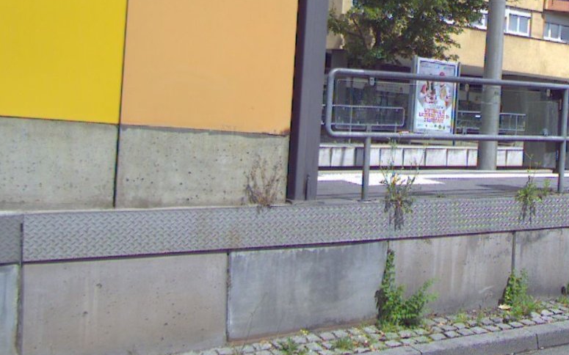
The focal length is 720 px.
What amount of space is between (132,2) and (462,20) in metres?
24.1

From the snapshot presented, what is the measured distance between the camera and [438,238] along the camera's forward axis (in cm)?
535

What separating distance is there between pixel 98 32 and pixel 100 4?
15cm

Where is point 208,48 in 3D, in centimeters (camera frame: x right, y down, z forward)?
(-47, -77, 452)

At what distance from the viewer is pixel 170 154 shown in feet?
14.6

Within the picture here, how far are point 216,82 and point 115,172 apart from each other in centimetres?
80

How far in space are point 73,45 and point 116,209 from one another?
93 centimetres

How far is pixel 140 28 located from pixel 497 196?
9.72 feet

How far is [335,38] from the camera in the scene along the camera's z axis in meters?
30.2

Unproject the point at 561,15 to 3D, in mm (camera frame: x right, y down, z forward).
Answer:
(14002, -7839, 35046)

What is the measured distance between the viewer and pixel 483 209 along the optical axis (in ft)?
17.9

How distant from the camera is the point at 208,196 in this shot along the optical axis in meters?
4.59

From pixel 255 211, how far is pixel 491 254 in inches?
80.8

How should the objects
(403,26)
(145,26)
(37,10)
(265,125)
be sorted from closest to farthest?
(37,10) → (145,26) → (265,125) → (403,26)

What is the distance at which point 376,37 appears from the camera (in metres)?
28.3

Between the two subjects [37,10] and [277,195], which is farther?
[277,195]

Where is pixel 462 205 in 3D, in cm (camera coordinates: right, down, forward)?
(135, 21, 538)

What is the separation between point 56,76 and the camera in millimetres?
4177

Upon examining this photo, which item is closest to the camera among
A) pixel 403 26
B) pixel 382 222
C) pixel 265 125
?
pixel 265 125

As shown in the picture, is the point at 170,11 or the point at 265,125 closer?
the point at 170,11

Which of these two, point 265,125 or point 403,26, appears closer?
point 265,125

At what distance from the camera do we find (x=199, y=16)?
14.7 ft

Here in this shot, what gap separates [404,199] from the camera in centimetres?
520
